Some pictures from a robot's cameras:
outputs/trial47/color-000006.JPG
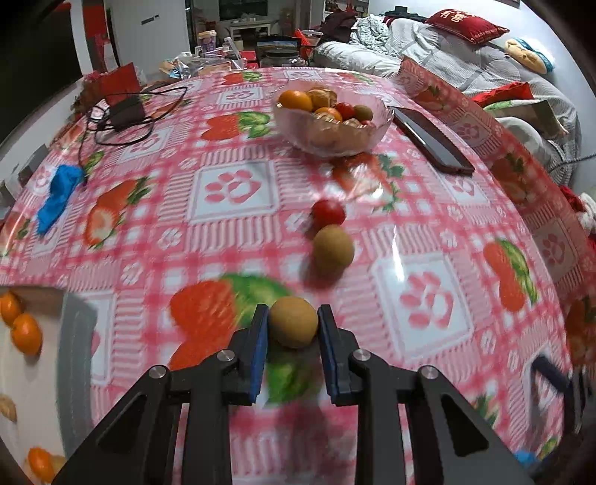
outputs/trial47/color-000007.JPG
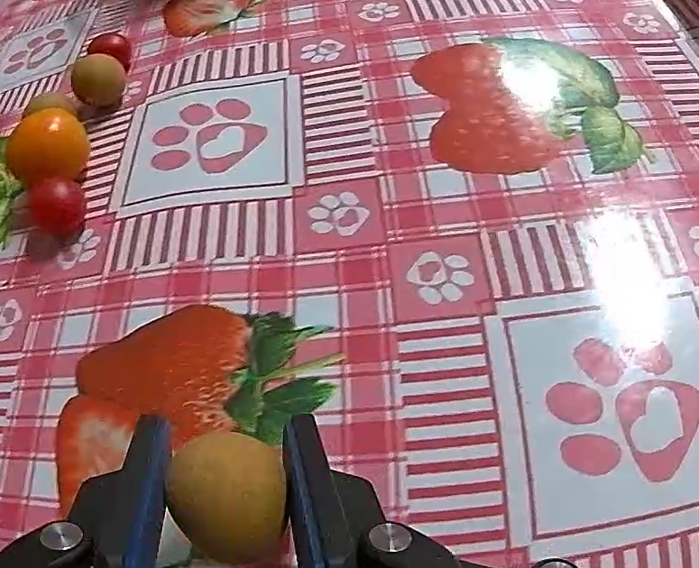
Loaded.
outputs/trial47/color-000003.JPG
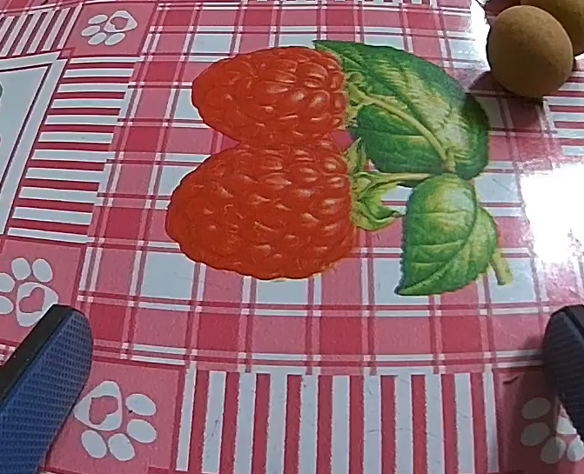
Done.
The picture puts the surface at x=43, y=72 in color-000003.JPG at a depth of 154mm.
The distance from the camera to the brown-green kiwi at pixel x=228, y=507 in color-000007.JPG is 93mm.
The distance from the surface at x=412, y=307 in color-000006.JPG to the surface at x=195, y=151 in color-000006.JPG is 243mm.
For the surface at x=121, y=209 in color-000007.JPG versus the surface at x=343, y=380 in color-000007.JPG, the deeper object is the surface at x=121, y=209 in color-000007.JPG.
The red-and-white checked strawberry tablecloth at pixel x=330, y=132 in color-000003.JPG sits 139mm from the camera.
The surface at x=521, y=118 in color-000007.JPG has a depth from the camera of 192mm.
